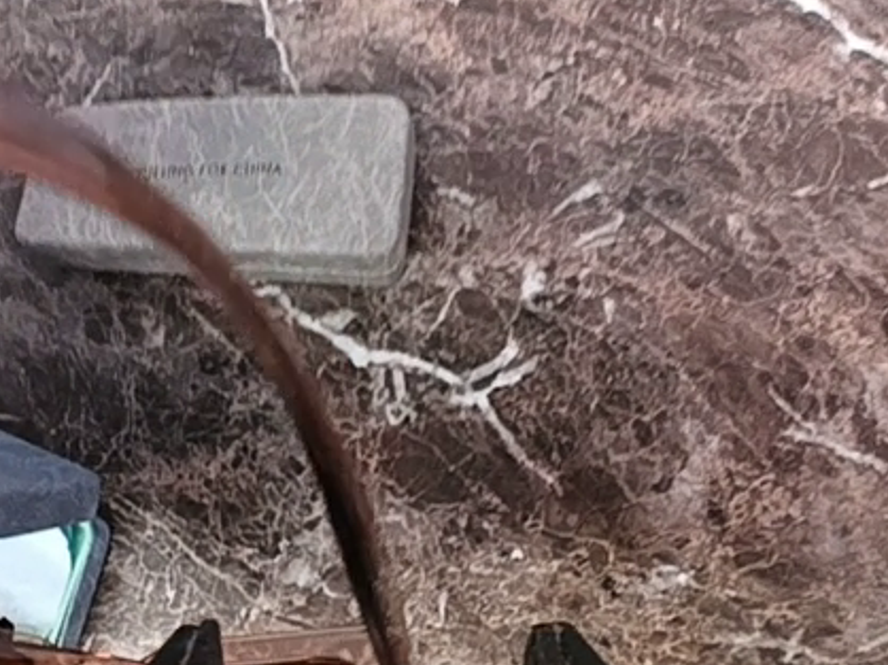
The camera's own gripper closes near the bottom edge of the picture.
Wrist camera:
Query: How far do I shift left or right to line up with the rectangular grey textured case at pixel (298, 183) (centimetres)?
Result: 2.7 centimetres to the left
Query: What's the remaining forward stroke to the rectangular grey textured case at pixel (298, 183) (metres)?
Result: 0.190 metres
